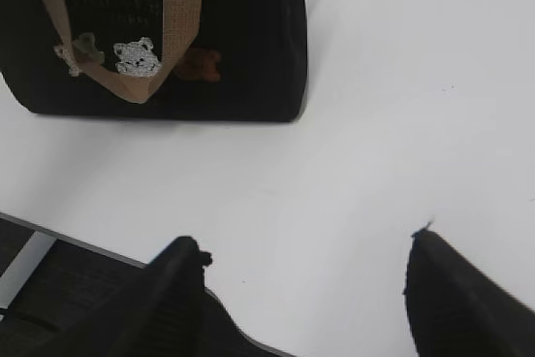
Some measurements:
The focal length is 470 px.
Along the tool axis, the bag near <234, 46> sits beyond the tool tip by 11 in.
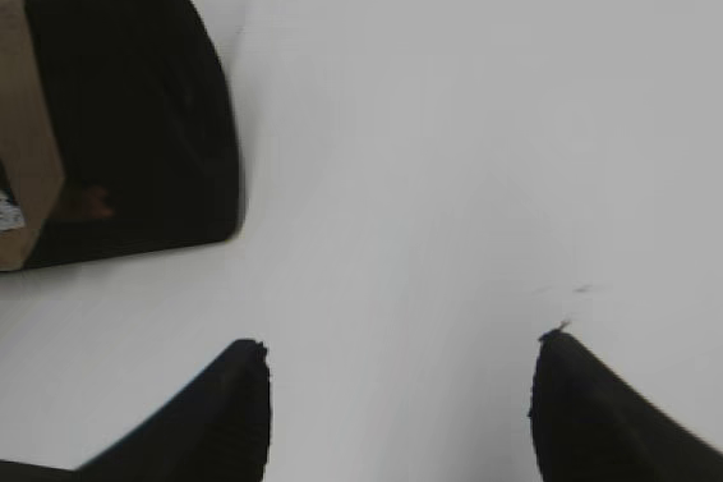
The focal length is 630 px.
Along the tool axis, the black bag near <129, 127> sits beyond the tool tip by 9 in.
